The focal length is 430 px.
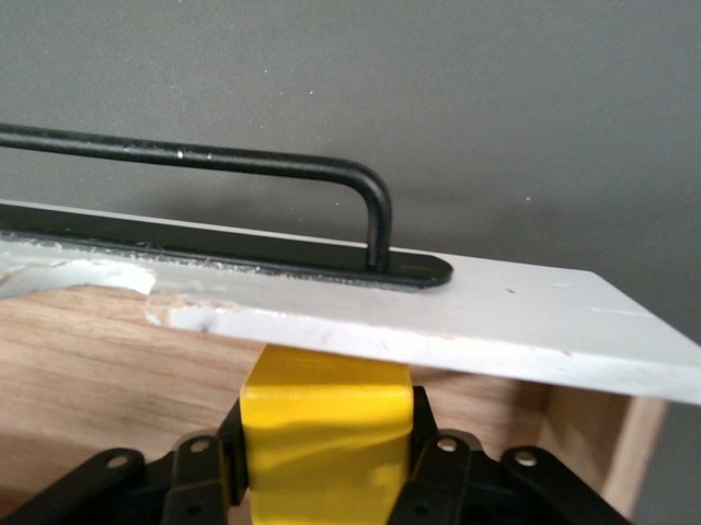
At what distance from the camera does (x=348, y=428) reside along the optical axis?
0.123m

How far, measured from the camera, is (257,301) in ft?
0.347

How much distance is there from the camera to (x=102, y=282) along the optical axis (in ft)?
0.388

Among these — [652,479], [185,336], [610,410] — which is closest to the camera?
[610,410]

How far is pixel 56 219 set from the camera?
14.1 centimetres

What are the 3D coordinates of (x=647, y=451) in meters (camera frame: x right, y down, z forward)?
(0.084, 0.054, 0.120)

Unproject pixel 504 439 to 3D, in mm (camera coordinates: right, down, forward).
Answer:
(65, 76, 182)

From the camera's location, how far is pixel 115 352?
0.186 m

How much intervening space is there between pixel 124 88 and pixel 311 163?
215 millimetres

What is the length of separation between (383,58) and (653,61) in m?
0.152

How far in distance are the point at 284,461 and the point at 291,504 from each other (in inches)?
0.61

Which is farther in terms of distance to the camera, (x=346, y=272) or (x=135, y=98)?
(x=135, y=98)

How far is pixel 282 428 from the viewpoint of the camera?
12.2 centimetres

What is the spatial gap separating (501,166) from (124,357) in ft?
0.757

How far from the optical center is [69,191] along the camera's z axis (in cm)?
29.3

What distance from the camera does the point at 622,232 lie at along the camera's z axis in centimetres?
26.7

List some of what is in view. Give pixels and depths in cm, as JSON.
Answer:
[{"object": "block", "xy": [326, 432], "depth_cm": 12.4}]

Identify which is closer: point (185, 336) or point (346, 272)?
point (346, 272)
